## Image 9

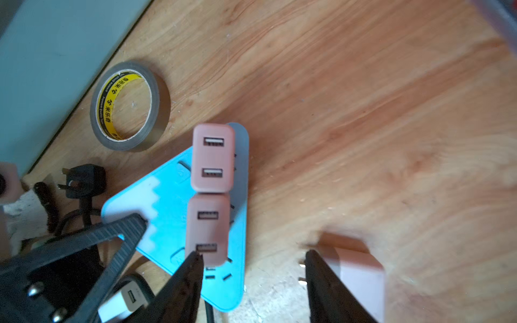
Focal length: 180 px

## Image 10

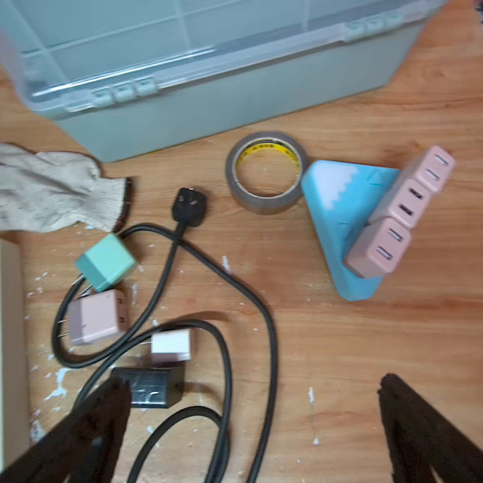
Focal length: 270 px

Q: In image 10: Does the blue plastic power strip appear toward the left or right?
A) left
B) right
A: B
